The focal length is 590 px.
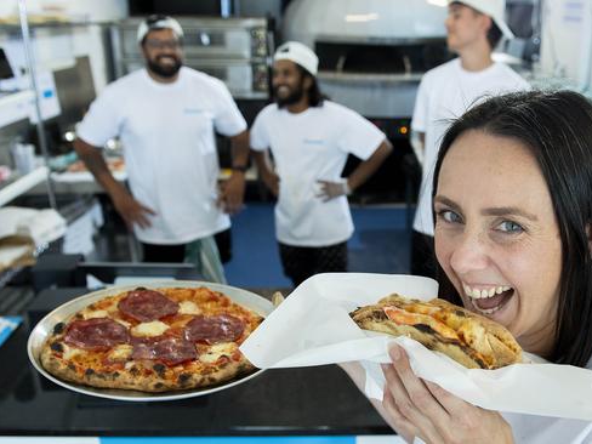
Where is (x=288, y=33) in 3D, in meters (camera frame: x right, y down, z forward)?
(-0.07, -1.85, 5.75)

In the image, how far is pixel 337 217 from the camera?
300cm

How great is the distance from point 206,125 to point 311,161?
1.86ft

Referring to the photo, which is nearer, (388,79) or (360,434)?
(360,434)

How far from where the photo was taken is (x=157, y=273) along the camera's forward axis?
6.34 feet

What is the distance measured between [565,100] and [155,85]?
232 centimetres

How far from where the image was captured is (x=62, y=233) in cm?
364

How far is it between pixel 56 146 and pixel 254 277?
1.72m

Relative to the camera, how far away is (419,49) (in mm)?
5271

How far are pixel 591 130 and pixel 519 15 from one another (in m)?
5.36

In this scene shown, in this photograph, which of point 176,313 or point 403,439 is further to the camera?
point 176,313

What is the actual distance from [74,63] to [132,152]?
223cm

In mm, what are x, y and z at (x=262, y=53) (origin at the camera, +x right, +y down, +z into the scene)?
(-297, -1513, 5308)

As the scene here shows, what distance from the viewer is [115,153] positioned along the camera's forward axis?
178 inches

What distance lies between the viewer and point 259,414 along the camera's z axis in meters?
1.34

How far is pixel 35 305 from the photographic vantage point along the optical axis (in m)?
1.62

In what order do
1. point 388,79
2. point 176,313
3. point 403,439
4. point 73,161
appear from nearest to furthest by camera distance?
point 403,439, point 176,313, point 73,161, point 388,79

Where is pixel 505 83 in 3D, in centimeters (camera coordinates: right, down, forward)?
(99, -66, 271)

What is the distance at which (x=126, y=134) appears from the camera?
9.74 feet

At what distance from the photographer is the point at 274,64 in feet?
10.1

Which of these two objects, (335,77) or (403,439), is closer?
(403,439)

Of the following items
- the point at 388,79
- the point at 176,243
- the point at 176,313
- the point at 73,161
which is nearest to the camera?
the point at 176,313

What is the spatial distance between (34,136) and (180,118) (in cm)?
173
